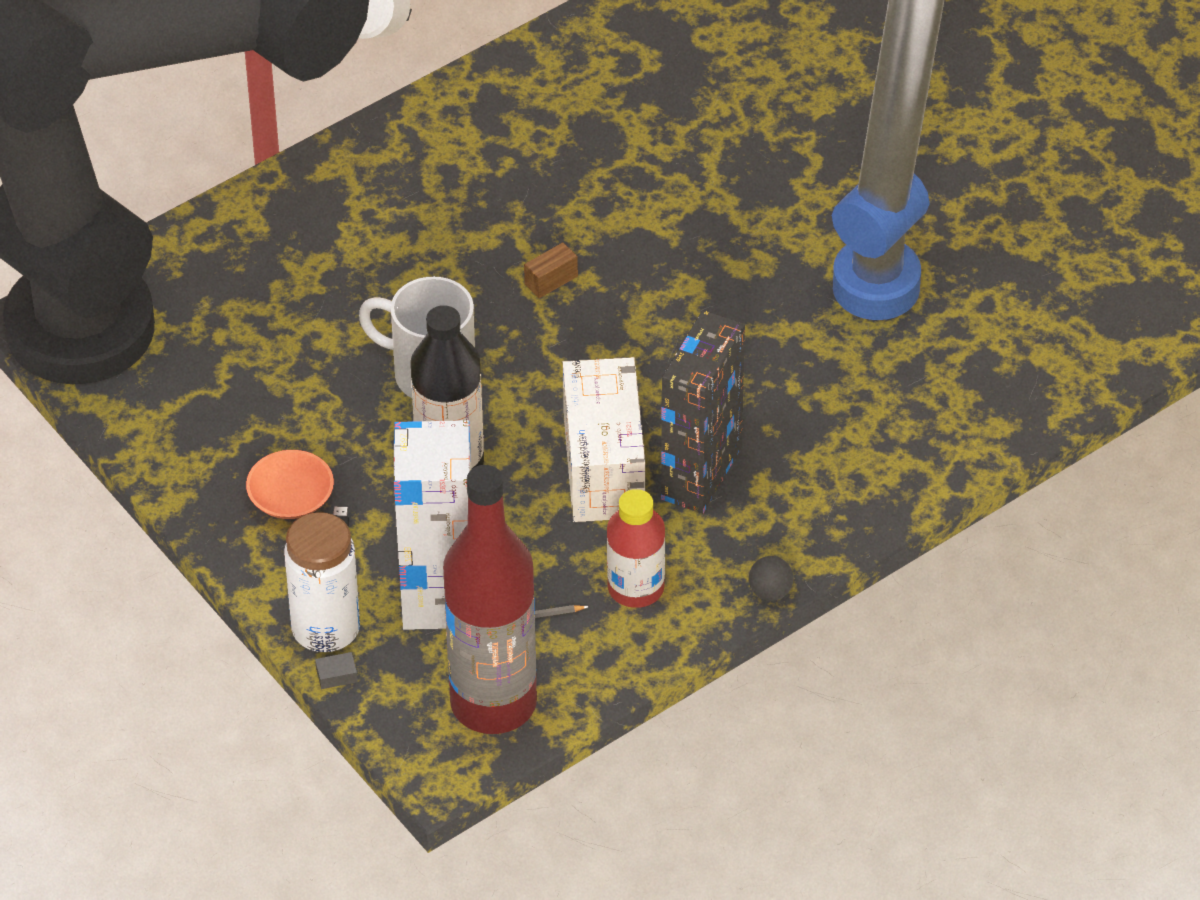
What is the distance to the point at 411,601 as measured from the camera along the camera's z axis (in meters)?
4.120

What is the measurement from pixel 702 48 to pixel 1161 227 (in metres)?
0.496

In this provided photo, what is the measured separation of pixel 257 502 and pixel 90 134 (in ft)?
4.163

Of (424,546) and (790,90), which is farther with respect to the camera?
(790,90)

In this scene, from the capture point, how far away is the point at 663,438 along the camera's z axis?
13.708 feet

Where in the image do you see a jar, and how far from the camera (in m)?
(322, 582), 4.053 m

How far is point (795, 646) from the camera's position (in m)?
4.905

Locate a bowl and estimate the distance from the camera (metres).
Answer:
[289, 484], 4.255 metres

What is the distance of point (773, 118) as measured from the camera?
14.941 ft

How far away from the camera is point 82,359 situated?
4.313 metres

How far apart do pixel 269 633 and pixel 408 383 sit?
0.300 m

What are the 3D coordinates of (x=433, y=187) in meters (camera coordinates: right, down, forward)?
(-0.160, -0.252, 4.498)

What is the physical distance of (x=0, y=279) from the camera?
5.248 metres

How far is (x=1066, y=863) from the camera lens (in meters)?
4.725

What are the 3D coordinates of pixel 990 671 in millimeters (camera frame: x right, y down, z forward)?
(406, 230, 4882)

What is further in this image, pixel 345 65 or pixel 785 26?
pixel 345 65

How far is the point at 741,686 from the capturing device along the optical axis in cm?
487.2

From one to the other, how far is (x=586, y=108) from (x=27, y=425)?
0.873m

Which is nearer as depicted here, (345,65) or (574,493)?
(574,493)
